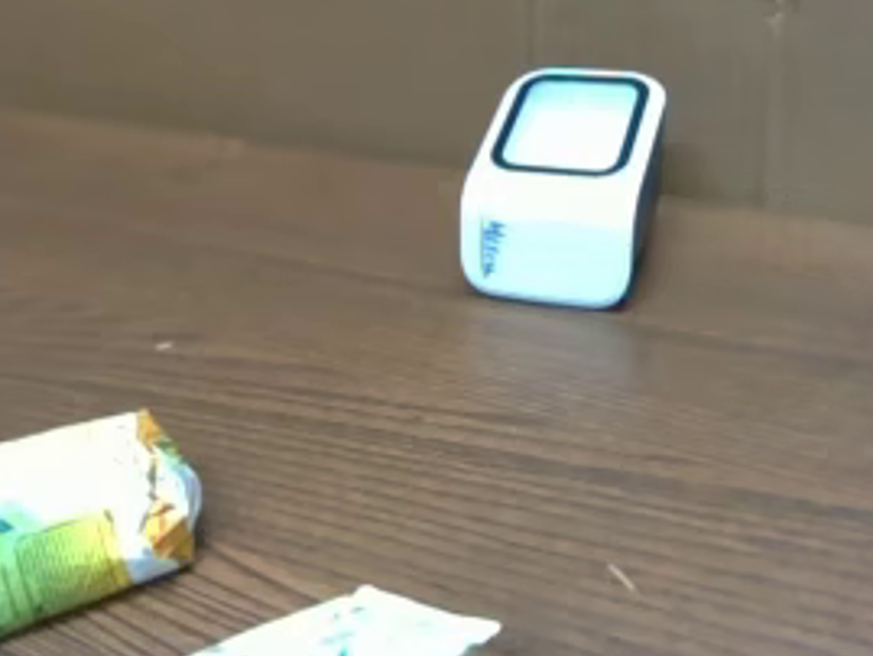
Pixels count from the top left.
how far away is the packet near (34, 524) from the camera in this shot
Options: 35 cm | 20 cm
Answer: 35 cm
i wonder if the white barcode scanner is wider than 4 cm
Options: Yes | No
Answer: Yes
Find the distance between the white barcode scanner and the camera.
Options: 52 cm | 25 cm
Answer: 52 cm
